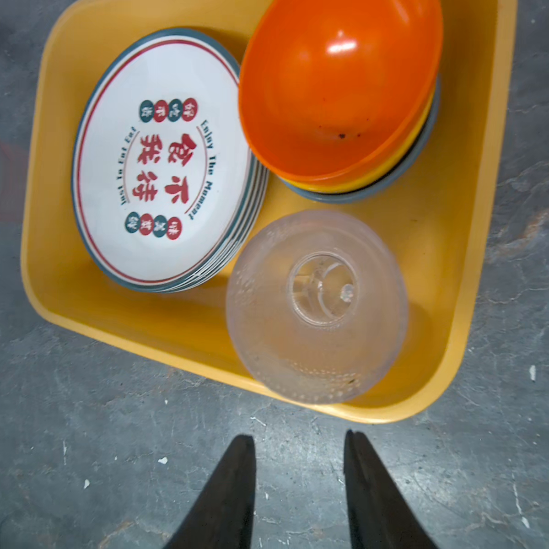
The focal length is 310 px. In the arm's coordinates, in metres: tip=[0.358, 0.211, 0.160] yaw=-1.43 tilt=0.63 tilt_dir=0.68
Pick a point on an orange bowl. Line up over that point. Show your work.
Orange bowl: at (340, 65)
Going straight down, the gripper lands at: (323, 408)
Gap right in the image ≈ 0.000 m
Gap up in the image ≈ 0.169 m
Image right, in the arm's axes = (cos(yaw), sin(yaw)) = (cos(-1.43), sin(-1.43)) = (0.140, -0.990)
Image up, in the arm's axes = (-sin(yaw), cos(yaw)) = (0.990, 0.140)
Move = gap right × image right + gap up × image up = 0.000 × (0.140, -0.990) + 0.169 × (0.990, 0.140) = (0.167, 0.024) m
Target = tip + move = (0.358, 0.211) + (0.167, 0.024) = (0.525, 0.235) m
Length of the move = √(0.167² + 0.024²) = 0.169 m
Lined up before moving (within 0.02 m)? 0.169 ≥ 0.02, so no
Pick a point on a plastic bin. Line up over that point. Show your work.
Plastic bin: at (428, 216)
Going straight down, the gripper lands at: (323, 408)
Gap right in the image ≈ 0.049 m
Gap up in the image ≈ 0.094 m
Image right, in the arm's axes = (cos(yaw), sin(yaw)) = (cos(-1.43), sin(-1.43)) = (0.140, -0.990)
Image up, in the arm's axes = (-sin(yaw), cos(yaw)) = (0.990, 0.140)
Move = gap right × image right + gap up × image up = 0.049 × (0.140, -0.990) + 0.094 × (0.990, 0.140) = (0.100, -0.035) m
Target = tip + move = (0.358, 0.211) + (0.100, -0.035) = (0.458, 0.176) m
Length of the move = √(0.100² + (-0.035)²) = 0.106 m
Lined up before moving (within 0.02 m)? 0.106 ≥ 0.02, so no
